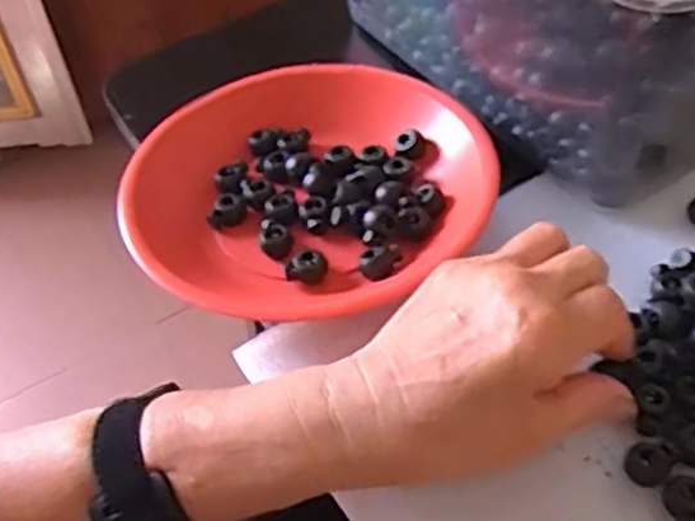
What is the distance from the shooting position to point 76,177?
150.9 centimetres

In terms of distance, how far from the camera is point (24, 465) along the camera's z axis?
13.43 inches

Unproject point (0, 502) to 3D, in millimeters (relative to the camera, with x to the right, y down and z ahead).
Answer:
(-137, 96, 335)

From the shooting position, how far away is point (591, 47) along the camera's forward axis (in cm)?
43.4

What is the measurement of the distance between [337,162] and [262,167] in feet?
0.141

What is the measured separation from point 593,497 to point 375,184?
19.2 centimetres

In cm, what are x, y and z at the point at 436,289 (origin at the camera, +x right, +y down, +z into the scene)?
(3.7, 1.2, 35.4)

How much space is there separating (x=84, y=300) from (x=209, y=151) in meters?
1.221

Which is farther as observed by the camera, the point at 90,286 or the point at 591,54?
the point at 90,286

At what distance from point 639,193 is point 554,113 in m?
0.069

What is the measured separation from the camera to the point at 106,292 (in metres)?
1.621

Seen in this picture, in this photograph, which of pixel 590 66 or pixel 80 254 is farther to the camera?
pixel 80 254

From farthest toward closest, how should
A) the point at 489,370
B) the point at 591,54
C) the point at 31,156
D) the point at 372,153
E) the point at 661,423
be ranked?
the point at 31,156
the point at 372,153
the point at 591,54
the point at 661,423
the point at 489,370

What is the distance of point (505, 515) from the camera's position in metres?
0.347

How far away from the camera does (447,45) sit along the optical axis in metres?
0.497

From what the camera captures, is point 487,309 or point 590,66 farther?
point 590,66

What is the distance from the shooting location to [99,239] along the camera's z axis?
157.0cm

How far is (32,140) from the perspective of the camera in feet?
4.773

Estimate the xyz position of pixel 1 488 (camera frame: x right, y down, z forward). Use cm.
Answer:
(-13.7, 9.1, 33.6)

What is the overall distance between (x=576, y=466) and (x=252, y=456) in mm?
140

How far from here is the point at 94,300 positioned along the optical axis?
1626 millimetres

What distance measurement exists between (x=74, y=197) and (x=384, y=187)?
1.193 m

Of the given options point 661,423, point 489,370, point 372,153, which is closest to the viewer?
point 489,370
